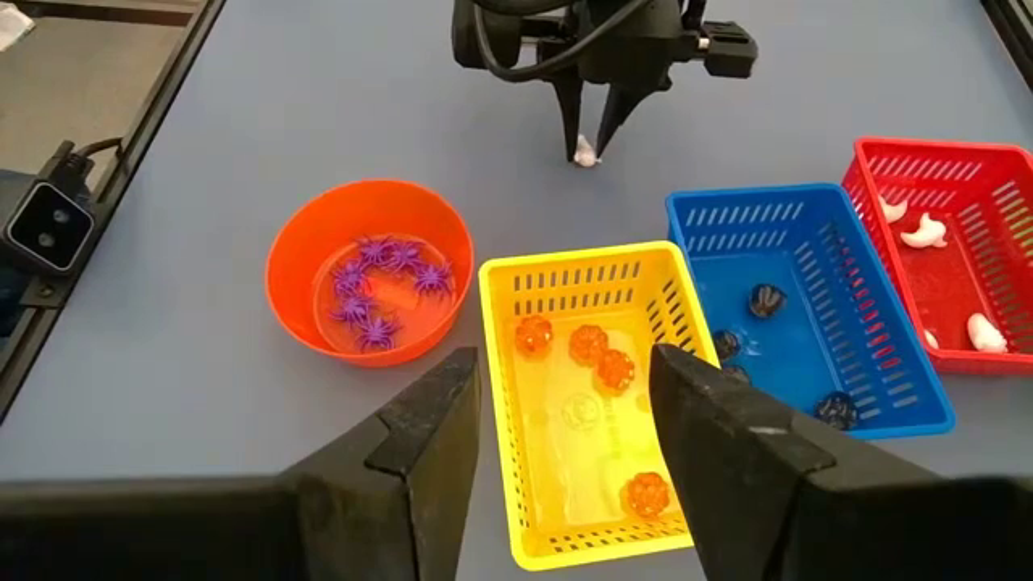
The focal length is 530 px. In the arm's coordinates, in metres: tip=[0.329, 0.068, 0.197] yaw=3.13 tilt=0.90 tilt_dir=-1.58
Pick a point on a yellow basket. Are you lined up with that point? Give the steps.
Yellow basket: at (549, 283)
Where the gripper would land if it went straight down: (531, 514)
Offset right in the image ~ 0.012 m
Offset up in the image ~ 0.122 m
Image right, in the arm's axes = (cos(yaw), sin(yaw)) = (cos(3.13), sin(3.13)) = (-1.000, 0.012)
Image up, in the arm's axes = (-sin(yaw), cos(yaw)) = (-0.012, -1.000)
Move = offset right * image right + offset up * image up = 0.012 * (-1.000, 0.012) + 0.122 * (-0.012, -1.000) = (-0.013, -0.122) m
Target = tip + move = (0.329, 0.068) + (-0.013, -0.122) = (0.316, -0.054) m
Length of the move = sqrt((-0.013)**2 + (-0.122)**2) = 0.123 m
Lined up (within 0.02 m)? 0.123 >= 0.02, so no
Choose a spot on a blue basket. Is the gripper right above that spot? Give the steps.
Blue basket: at (759, 218)
Where the gripper would land if it went straight down: (531, 514)
Offset right in the image ~ 0.147 m
Offset up in the image ~ 0.173 m
Image right, in the arm's axes = (cos(yaw), sin(yaw)) = (cos(3.13), sin(3.13)) = (-1.000, 0.012)
Image up, in the arm's axes = (-sin(yaw), cos(yaw)) = (-0.012, -1.000)
Move = offset right * image right + offset up * image up = 0.147 * (-1.000, 0.012) + 0.173 * (-0.012, -1.000) = (-0.149, -0.171) m
Target = tip + move = (0.329, 0.068) + (-0.149, -0.171) = (0.180, -0.103) m
Length of the move = sqrt((-0.149)**2 + (-0.171)**2) = 0.227 m
Lined up (within 0.02 m)? 0.227 >= 0.02, so no
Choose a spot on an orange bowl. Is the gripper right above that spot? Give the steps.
Orange bowl: at (299, 242)
Where the gripper would land if it went straight down: (531, 514)
Offset right in the image ~ -0.141 m
Offset up in the image ~ 0.150 m
Image right, in the arm's axes = (cos(yaw), sin(yaw)) = (cos(3.13), sin(3.13)) = (-1.000, 0.012)
Image up, in the arm's axes = (-sin(yaw), cos(yaw)) = (-0.012, -1.000)
Move = offset right * image right + offset up * image up = -0.141 * (-1.000, 0.012) + 0.150 * (-0.012, -1.000) = (0.139, -0.152) m
Target = tip + move = (0.329, 0.068) + (0.139, -0.152) = (0.468, -0.084) m
Length of the move = sqrt(0.139**2 + (-0.152)**2) = 0.206 m
Lined up (within 0.02 m)? 0.206 >= 0.02, so no
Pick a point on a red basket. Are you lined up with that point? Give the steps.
Red basket: at (953, 242)
Where the gripper would land if it went straight down: (531, 514)
Offset right in the image ~ 0.299 m
Offset up in the image ~ 0.178 m
Image right, in the arm's axes = (cos(yaw), sin(yaw)) = (cos(3.13), sin(3.13)) = (-1.000, 0.012)
Image up, in the arm's axes = (-sin(yaw), cos(yaw)) = (-0.012, -1.000)
Move = offset right * image right + offset up * image up = 0.299 * (-1.000, 0.012) + 0.178 * (-0.012, -1.000) = (-0.301, -0.174) m
Target = tip + move = (0.329, 0.068) + (-0.301, -0.174) = (0.028, -0.106) m
Length of the move = sqrt((-0.301)**2 + (-0.174)**2) = 0.348 m
Lined up (within 0.02 m)? 0.348 >= 0.02, so no
